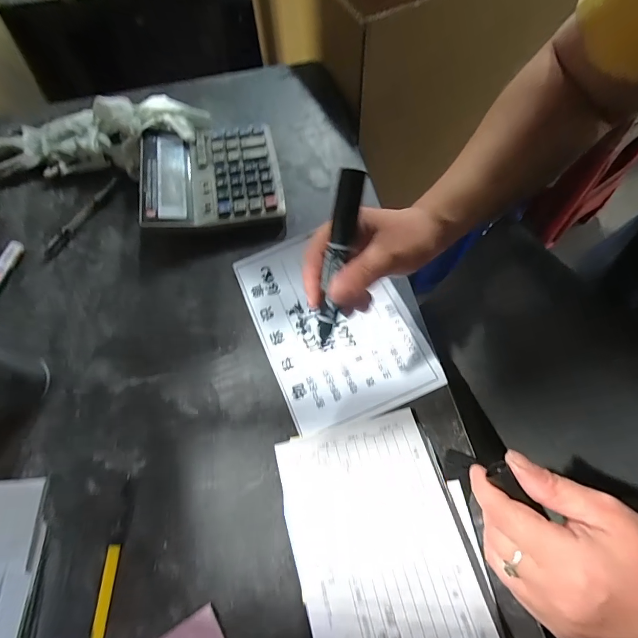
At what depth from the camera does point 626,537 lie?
191 millimetres

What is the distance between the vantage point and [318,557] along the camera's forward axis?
0.959ft

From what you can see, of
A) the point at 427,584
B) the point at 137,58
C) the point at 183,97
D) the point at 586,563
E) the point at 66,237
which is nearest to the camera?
the point at 586,563

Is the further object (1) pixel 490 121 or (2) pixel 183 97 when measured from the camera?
(2) pixel 183 97

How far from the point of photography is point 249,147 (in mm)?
469

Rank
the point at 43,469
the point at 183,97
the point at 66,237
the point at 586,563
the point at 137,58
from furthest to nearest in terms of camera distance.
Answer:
the point at 137,58
the point at 183,97
the point at 66,237
the point at 43,469
the point at 586,563

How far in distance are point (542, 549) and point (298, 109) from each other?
553 mm

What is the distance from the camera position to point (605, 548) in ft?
0.615

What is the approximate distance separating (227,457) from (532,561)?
0.241m

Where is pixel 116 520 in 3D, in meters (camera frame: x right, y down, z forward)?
(-0.173, 0.171, 0.312)

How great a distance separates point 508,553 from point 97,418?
35.5cm

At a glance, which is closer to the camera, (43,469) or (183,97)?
(43,469)

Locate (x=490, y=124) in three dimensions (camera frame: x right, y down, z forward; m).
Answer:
(0.142, -0.161, 0.304)

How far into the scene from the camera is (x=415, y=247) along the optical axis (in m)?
0.262

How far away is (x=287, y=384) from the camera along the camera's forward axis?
1.177ft

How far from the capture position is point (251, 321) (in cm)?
38.7

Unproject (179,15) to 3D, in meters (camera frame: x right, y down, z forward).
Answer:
(-0.365, -0.791, 0.955)

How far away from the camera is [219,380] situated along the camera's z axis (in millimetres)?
364

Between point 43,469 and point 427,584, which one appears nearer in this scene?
point 427,584

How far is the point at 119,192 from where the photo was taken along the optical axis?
0.462m

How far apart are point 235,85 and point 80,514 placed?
597 millimetres

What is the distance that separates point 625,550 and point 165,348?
38.0 cm

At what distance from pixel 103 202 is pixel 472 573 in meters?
0.545
